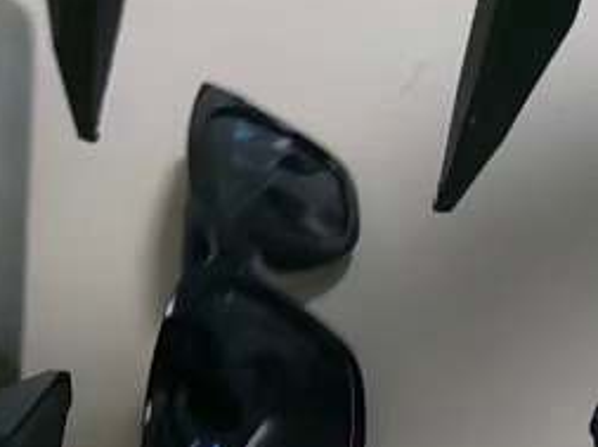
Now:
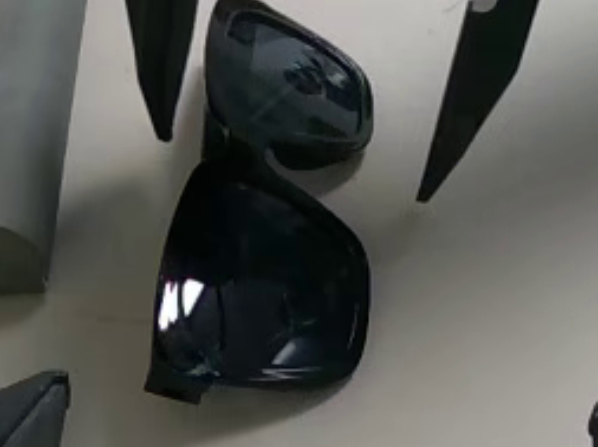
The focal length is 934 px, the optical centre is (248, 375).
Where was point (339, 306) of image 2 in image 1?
[328, 412]
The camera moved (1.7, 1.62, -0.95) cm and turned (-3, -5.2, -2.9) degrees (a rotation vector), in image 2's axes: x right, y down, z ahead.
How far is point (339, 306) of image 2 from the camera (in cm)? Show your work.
Same point in image 1: (328, 412)
Lens distortion: small
Corrected for the turn = (328, 412) rotated by (3, 5.2, 2.9) degrees = (413, 369)
Disparity in x = 413 - 339 = 74 px
Pixels from centre = 413 - 248 = 165 px
Depth = (focal length · move right - pixels from centre · move ahead) / disparity = (934 · 1.7 - 165 · (-0.95)) / 74 = (1587.8 - (-156.75)) / 74 = 1744.55 / 74 = 23.6 cm
